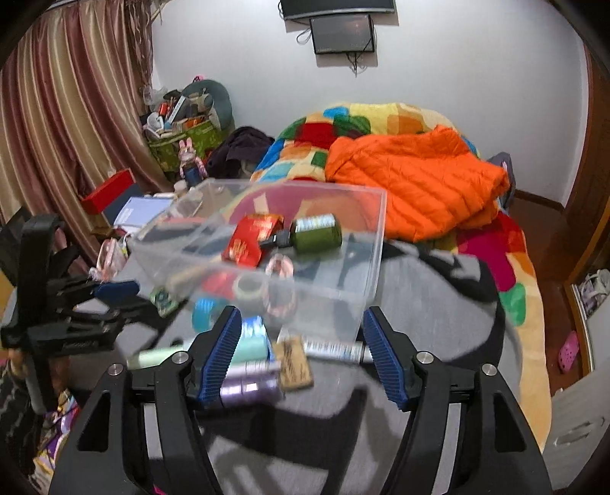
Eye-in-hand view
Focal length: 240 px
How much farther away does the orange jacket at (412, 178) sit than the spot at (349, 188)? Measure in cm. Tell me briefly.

The orange jacket at (412, 178) sits 18.4 cm further back.

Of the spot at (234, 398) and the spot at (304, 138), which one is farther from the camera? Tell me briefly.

The spot at (304, 138) lies farther out.

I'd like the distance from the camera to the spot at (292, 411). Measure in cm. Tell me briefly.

It's about 14.7 cm away.

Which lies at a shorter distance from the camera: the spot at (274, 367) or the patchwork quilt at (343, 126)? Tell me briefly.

The nearer one is the spot at (274, 367).

